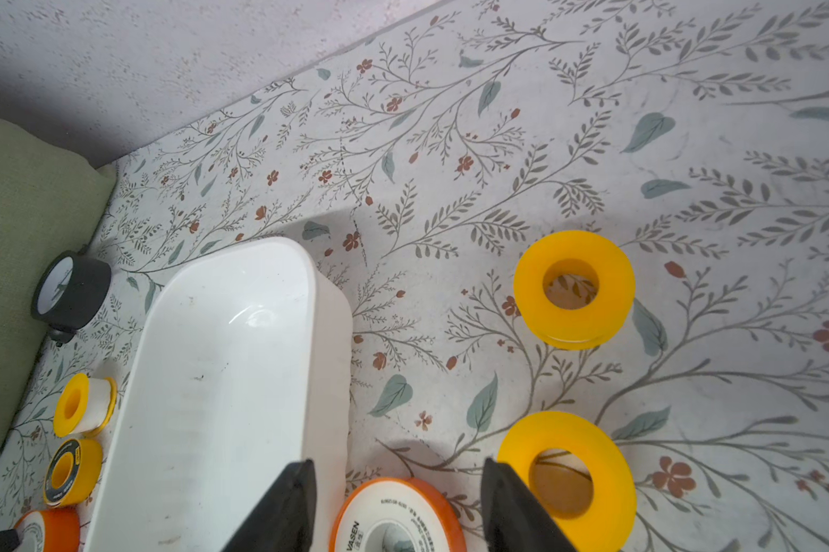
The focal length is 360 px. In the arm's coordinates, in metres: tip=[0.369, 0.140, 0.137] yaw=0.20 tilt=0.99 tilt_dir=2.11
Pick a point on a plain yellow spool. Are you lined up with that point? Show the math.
Plain yellow spool: at (608, 500)
Going straight down, the gripper lands at: (499, 475)
Offset right in the picture ≈ 0.051 m
Offset up in the picture ≈ -0.007 m
Picture right, in the arm's axes = (cos(yaw), sin(yaw)) = (cos(0.20), sin(0.20)) = (0.980, 0.199)
Picture up, in the arm's axes = (-sin(yaw), cos(yaw)) = (-0.199, 0.980)
Move = offset right × picture right + offset up × picture up = 0.051 × (0.980, 0.199) + (-0.007) × (-0.199, 0.980) = (0.051, 0.003) m
Goal = tip + move = (0.369, 0.140) + (0.051, 0.003) = (0.420, 0.143) m
Distance to move = √(0.051² + 0.003²) = 0.051 m
Lined up (within 0.02 m)? 0.051 ≥ 0.02, so no
